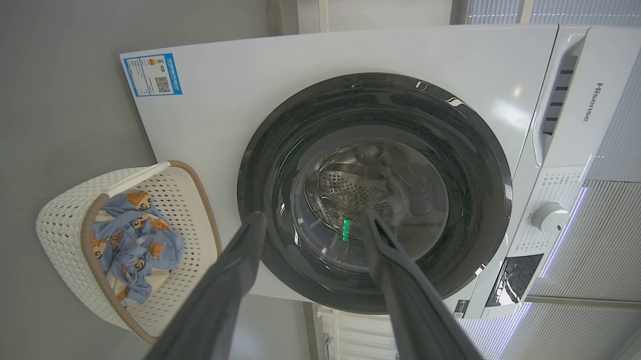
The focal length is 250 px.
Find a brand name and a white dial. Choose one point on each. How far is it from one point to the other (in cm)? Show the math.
Brand name: pixel (592, 102), depth ≈ 28.2 cm
White dial: pixel (549, 217), depth ≈ 38.0 cm
Offset in the image plane ≈ 16.1 cm
Depth offset = 38.0 - 28.2 = 9.8 cm
Distance = √(offset in the image plane² + depth offset²) = √(16.1² + 9.8²) = 18.8 cm
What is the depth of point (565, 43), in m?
0.254
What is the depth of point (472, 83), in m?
0.286
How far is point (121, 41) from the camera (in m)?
0.388
